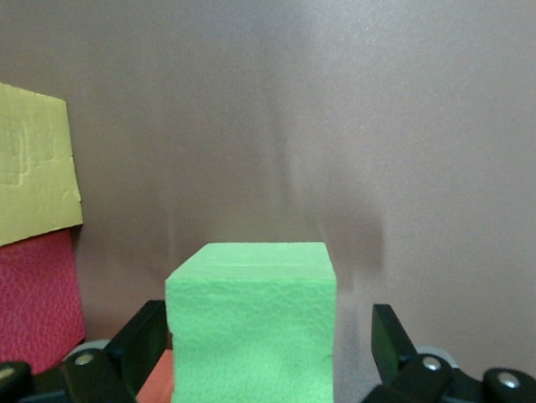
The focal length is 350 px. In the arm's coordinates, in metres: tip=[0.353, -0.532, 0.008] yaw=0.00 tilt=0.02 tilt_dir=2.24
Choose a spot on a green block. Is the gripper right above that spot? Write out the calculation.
Green block: pixel (252, 321)
Going straight down, the gripper lands at: (270, 322)
Error right in the image ≈ -0.001 m
Error up in the image ≈ 0.023 m
Image right, in the arm's axes = (cos(yaw), sin(yaw)) = (cos(0.00), sin(0.00)) = (1.000, 0.000)
Image up, in the arm's axes = (-sin(yaw), cos(yaw)) = (0.000, 1.000)
Move = error right * image right + error up * image up = -0.001 * (1.000, 0.000) + 0.023 * (0.000, 1.000) = (-0.001, 0.023) m
Target = tip + move = (0.353, -0.532) + (-0.001, 0.023) = (0.352, -0.509) m
Distance to move = sqrt((-0.001)^2 + 0.023^2) = 0.023 m
Lined up (within 0.02 m)? 0.023 >= 0.02, so no
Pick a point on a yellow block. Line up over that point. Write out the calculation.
Yellow block: pixel (32, 172)
Going straight down, the gripper lands at: (270, 322)
Error right in the image ≈ -0.098 m
Error up in the image ≈ 0.073 m
Image right, in the arm's axes = (cos(yaw), sin(yaw)) = (cos(0.00), sin(0.00)) = (1.000, 0.000)
Image up, in the arm's axes = (-sin(yaw), cos(yaw)) = (0.000, 1.000)
Move = error right * image right + error up * image up = -0.098 * (1.000, 0.000) + 0.073 * (0.000, 1.000) = (-0.098, 0.073) m
Target = tip + move = (0.353, -0.532) + (-0.098, 0.073) = (0.255, -0.459) m
Distance to move = sqrt((-0.098)^2 + 0.073^2) = 0.122 m
Lined up before the move (within 0.02 m)? 0.122 >= 0.02, so no
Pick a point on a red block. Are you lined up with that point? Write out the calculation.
Red block: pixel (36, 298)
Going straight down, the gripper lands at: (270, 322)
Error right in the image ≈ -0.102 m
Error up in the image ≈ 0.017 m
Image right, in the arm's axes = (cos(yaw), sin(yaw)) = (cos(0.00), sin(0.00)) = (1.000, 0.000)
Image up, in the arm's axes = (-sin(yaw), cos(yaw)) = (0.000, 1.000)
Move = error right * image right + error up * image up = -0.102 * (1.000, 0.000) + 0.017 * (0.000, 1.000) = (-0.102, 0.017) m
Target = tip + move = (0.353, -0.532) + (-0.102, 0.017) = (0.251, -0.515) m
Distance to move = sqrt((-0.102)^2 + 0.017^2) = 0.103 m
Lined up (within 0.02 m)? 0.103 >= 0.02, so no
